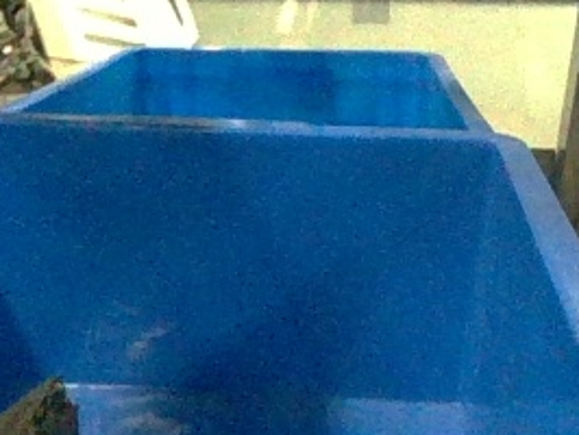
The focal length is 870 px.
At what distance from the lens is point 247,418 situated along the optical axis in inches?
20.38

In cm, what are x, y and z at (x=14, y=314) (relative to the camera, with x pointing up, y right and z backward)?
(-5.9, -16.6, -54.2)

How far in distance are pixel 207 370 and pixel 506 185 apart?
0.725ft

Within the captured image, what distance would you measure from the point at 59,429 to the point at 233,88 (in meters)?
0.85

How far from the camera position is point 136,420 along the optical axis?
20.34 inches

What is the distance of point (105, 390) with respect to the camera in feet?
1.79

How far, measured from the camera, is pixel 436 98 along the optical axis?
80.0 centimetres

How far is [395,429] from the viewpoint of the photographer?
0.50 m

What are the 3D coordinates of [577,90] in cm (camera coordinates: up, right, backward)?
(13.3, 30.2, -89.1)

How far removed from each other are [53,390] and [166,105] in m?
0.85

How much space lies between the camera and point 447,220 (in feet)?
1.60

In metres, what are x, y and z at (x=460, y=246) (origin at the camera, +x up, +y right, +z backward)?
(-0.017, 0.098, -0.494)

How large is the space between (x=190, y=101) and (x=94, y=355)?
1.454 ft

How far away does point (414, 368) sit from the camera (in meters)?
0.52

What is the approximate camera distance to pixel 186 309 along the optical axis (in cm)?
52.8

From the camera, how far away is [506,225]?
42.3 centimetres
